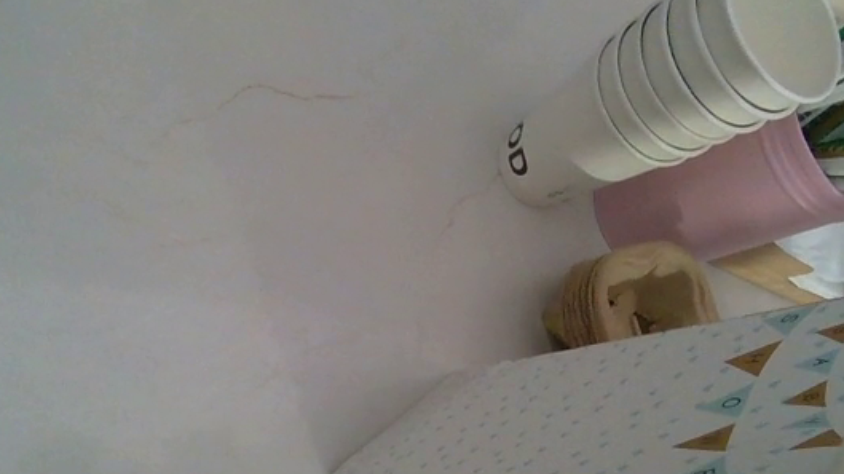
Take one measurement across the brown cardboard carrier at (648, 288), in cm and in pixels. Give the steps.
Real size ≈ 10.6 cm
Edge pixels: (546, 308), (706, 277)
Apparent size = √((706 − 546)² + (308 − 277)²) = 163 px
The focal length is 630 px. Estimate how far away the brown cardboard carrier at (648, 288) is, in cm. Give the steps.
Depth = focal length × real size / apparent size = 630 × 10.6 / 163 = 41.0 cm
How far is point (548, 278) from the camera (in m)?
0.459
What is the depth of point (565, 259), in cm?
46.9
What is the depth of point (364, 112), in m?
0.418
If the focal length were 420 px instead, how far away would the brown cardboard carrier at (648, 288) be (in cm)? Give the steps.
Depth = focal length × real size / apparent size = 420 × 10.6 / 163 = 27.3 cm
